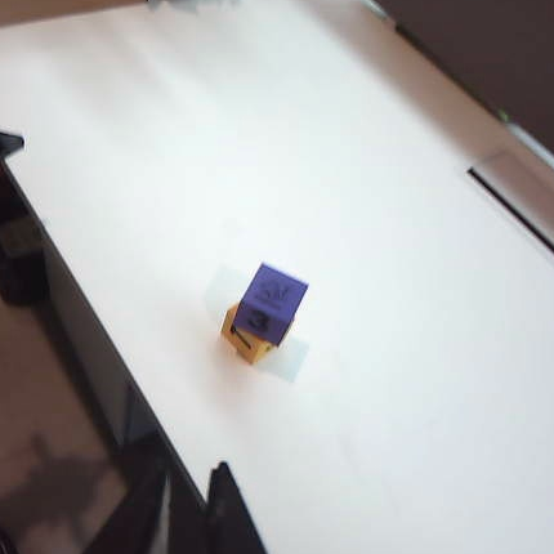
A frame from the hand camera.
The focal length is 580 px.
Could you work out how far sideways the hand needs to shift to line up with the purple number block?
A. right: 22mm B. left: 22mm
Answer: A
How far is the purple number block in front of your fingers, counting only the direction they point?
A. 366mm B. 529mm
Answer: A
